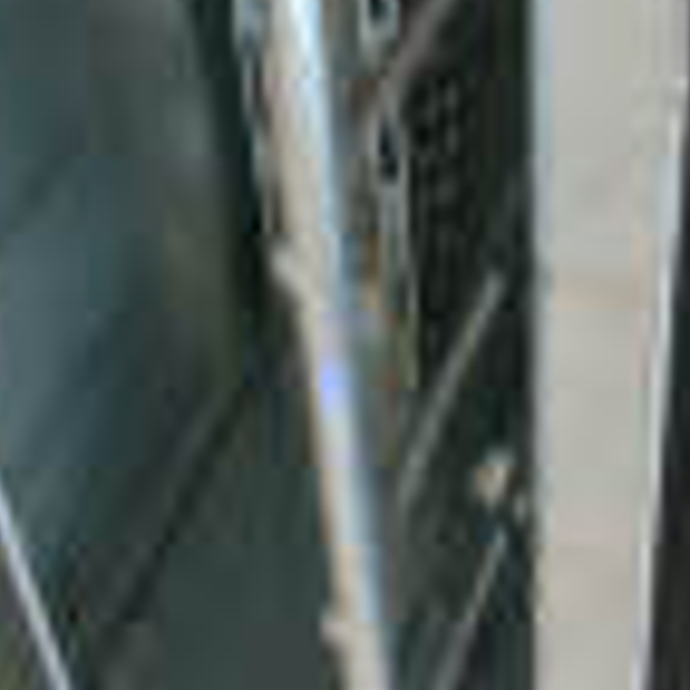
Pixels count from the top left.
Relative to the camera, the surface at (170, 655) sits at a depth of 0.196 meters.
The camera is separated from the surface at (257, 500) by 0.210 meters.
The depth at the surface at (296, 451) is 0.215 meters.
The z-distance from the camera to the surface at (315, 646) is 0.195 meters.
The camera sees the surface at (276, 549) at a depth of 0.205 meters.
